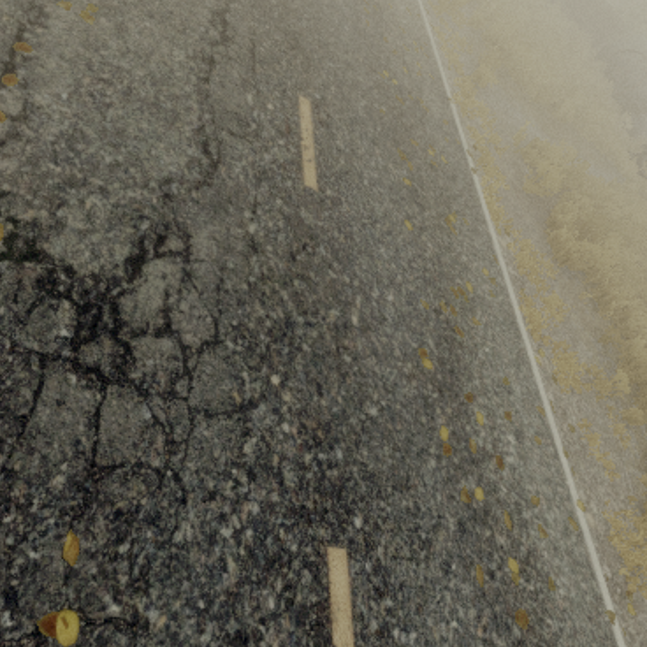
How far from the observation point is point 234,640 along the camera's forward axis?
11.4ft

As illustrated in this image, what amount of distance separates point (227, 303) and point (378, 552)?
2.19 m

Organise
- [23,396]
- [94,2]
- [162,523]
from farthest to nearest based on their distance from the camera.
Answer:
[94,2] > [162,523] > [23,396]

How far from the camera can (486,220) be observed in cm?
865

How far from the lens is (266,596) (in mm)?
3708

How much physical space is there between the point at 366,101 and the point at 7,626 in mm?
7078

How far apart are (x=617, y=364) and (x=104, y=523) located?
8.56 metres

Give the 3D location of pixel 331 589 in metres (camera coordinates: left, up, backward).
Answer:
(-0.03, -1.77, -4.04)

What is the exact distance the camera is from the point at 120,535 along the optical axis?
10.8 feet

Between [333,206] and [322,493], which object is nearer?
[322,493]

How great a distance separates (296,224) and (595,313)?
6.75m

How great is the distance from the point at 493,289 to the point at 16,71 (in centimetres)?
611

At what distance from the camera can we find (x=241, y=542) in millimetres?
3746

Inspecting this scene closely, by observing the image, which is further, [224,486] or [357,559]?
[357,559]

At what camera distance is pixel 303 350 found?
4812mm

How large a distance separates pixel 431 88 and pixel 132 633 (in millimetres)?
9219

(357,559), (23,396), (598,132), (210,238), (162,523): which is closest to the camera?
(23,396)

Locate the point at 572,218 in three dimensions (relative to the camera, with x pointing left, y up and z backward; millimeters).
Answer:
(-4448, 1946, -10489)

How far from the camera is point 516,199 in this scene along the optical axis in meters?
10.3

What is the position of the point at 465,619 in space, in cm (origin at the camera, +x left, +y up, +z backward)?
(-106, -224, -474)

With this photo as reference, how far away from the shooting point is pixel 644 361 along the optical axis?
9143mm

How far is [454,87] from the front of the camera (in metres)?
11.0

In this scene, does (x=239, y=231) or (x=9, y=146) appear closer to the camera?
(x=9, y=146)
